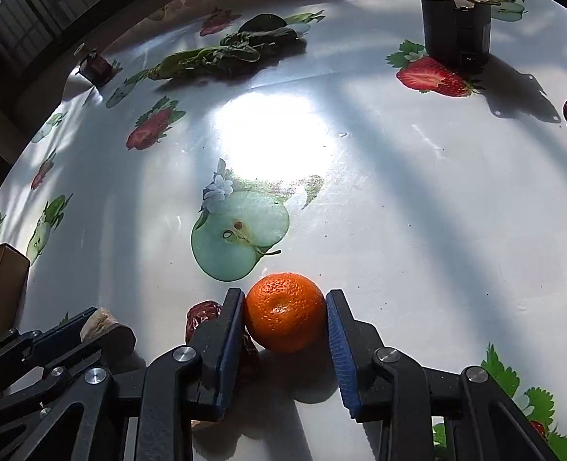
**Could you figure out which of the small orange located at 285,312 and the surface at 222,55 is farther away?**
The surface at 222,55 is the farther one.

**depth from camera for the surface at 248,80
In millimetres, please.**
Roughly 251 mm.

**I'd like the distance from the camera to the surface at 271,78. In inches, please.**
Close to 9.5 in.

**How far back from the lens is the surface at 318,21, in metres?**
Maybe 0.282 m.

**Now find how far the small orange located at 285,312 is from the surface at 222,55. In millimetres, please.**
255 mm

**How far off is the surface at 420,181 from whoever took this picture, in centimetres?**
It's roughly 14.5 cm from the lens.

